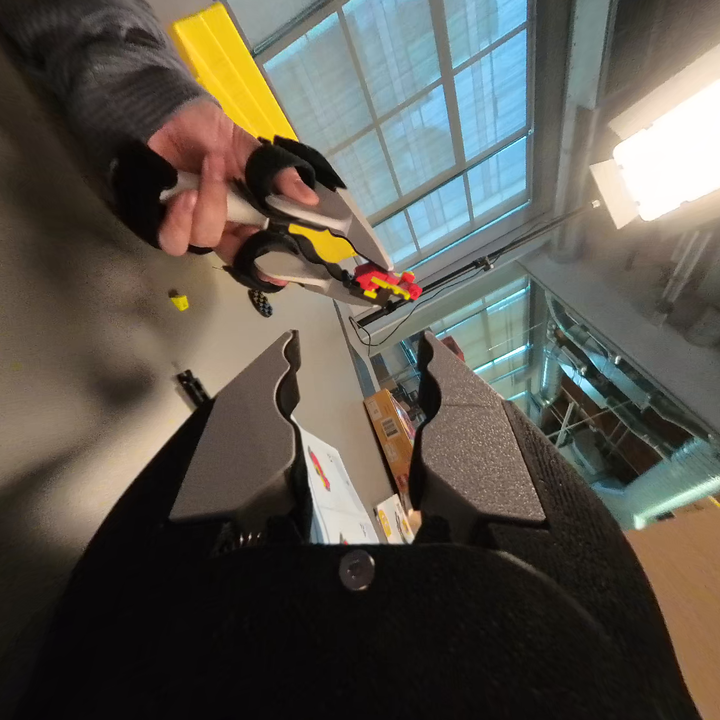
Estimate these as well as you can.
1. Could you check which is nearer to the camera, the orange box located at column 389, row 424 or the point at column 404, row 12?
The orange box located at column 389, row 424
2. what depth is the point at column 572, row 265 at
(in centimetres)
315.6 centimetres
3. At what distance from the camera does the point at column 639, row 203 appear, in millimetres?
772 millimetres
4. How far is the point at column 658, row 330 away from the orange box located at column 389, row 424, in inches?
125.8 inches
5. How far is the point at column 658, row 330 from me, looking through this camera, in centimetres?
251.0 centimetres
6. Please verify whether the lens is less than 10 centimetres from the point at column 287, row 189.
No
